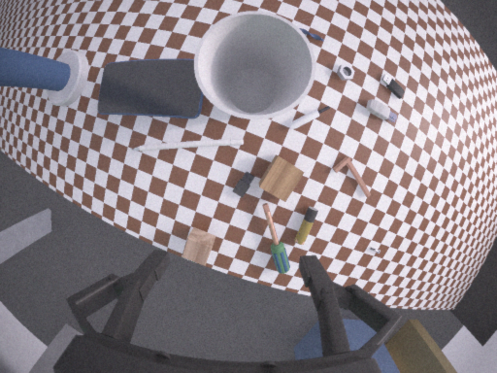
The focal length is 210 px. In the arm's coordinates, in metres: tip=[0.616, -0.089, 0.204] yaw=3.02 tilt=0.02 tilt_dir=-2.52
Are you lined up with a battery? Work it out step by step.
Battery: at (306, 225)
Going straight down, the gripper lands at: (239, 201)
Gap right in the picture ≈ 0.085 m
Gap up in the picture ≈ -0.028 m
Picture right, in the arm's axes = (cos(yaw), sin(yaw)) = (cos(3.02), sin(3.02)) = (-0.993, 0.121)
Picture up, in the arm's axes = (-sin(yaw), cos(yaw)) = (-0.121, -0.993)
Move = gap right × picture right + gap up × picture up = 0.085 × (-0.993, 0.121) + (-0.028) × (-0.121, -0.993) = (-0.081, 0.038) m
Target = tip + move = (0.616, -0.089) + (-0.081, 0.038) = (0.535, -0.051) m
Length of the move = √((-0.081)² + 0.038²) = 0.089 m
Lined up (within 0.02 m)? 0.089 ≥ 0.02, so no
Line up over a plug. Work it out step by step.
Plug: at (244, 185)
Going straight down, the gripper lands at: (239, 201)
Gap right in the picture ≈ 0.005 m
Gap up in the picture ≈ 0.023 m
Picture right, in the arm's axes = (cos(yaw), sin(yaw)) = (cos(3.02), sin(3.02)) = (-0.993, 0.121)
Picture up, in the arm's axes = (-sin(yaw), cos(yaw)) = (-0.121, -0.993)
Move = gap right × picture right + gap up × picture up = 0.005 × (-0.993, 0.121) + 0.023 × (-0.121, -0.993) = (-0.008, -0.022) m
Target = tip + move = (0.616, -0.089) + (-0.008, -0.022) = (0.608, -0.111) m
Length of the move = √((-0.008)² + (-0.022)²) = 0.023 m
Already lined up (within 0.02 m)? 0.023 ≥ 0.02, so no
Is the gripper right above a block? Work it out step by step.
Block: at (281, 178)
Going straight down, the gripper lands at: (239, 201)
Gap right in the picture ≈ 0.047 m
Gap up in the picture ≈ 0.034 m
Picture right, in the arm's axes = (cos(yaw), sin(yaw)) = (cos(3.02), sin(3.02)) = (-0.993, 0.121)
Picture up, in the arm's axes = (-sin(yaw), cos(yaw)) = (-0.121, -0.993)
Move = gap right × picture right + gap up × picture up = 0.047 × (-0.993, 0.121) + 0.034 × (-0.121, -0.993) = (-0.051, -0.028) m
Target = tip + move = (0.616, -0.089) + (-0.051, -0.028) = (0.565, -0.117) m
Length of the move = √((-0.051)² + (-0.028)²) = 0.058 m
Lined up (within 0.02 m)? 0.058 ≥ 0.02, so no
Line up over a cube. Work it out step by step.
Cube: at (198, 246)
Going straight down, the gripper lands at: (239, 201)
Gap right in the picture ≈ -0.049 m
Gap up in the picture ≈ -0.048 m
Picture right, in the arm's axes = (cos(yaw), sin(yaw)) = (cos(3.02), sin(3.02)) = (-0.993, 0.121)
Picture up, in the arm's axes = (-sin(yaw), cos(yaw)) = (-0.121, -0.993)
Move = gap right × picture right + gap up × picture up = -0.049 × (-0.993, 0.121) + (-0.048) × (-0.121, -0.993) = (0.054, 0.042) m
Target = tip + move = (0.616, -0.089) + (0.054, 0.042) = (0.670, -0.047) m
Length of the move = √(0.054² + 0.042²) = 0.068 m
Already lined up (within 0.02 m)? 0.068 ≥ 0.02, so no
